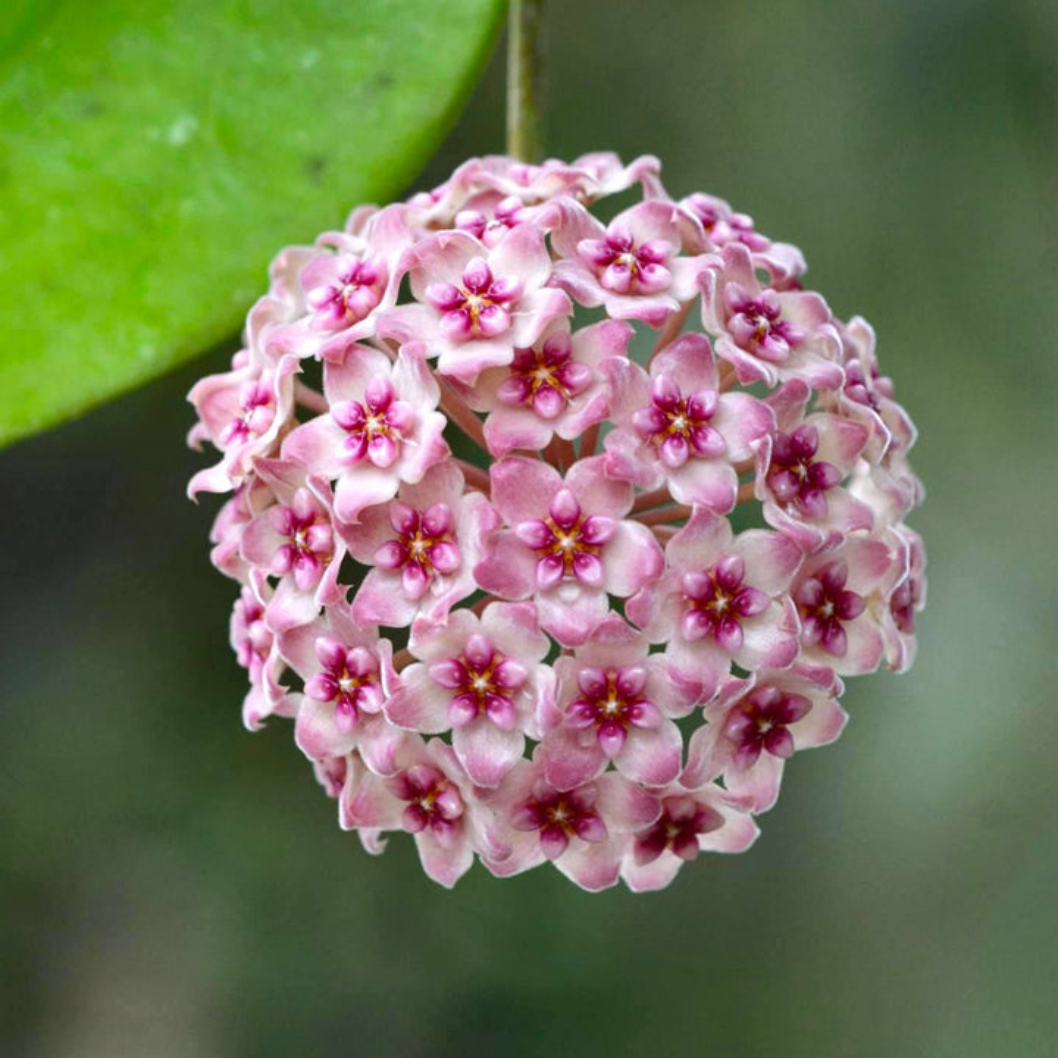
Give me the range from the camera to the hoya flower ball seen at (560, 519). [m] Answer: The depth is 0.182 meters.
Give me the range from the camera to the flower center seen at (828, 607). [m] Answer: The depth is 0.193 meters.
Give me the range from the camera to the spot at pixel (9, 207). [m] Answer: The depth is 0.217 meters.
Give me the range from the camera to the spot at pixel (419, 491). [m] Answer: The depth is 0.186 meters.
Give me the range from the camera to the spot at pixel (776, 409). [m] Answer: The depth is 0.191 meters.
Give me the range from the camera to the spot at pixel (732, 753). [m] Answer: The depth is 0.192 meters.
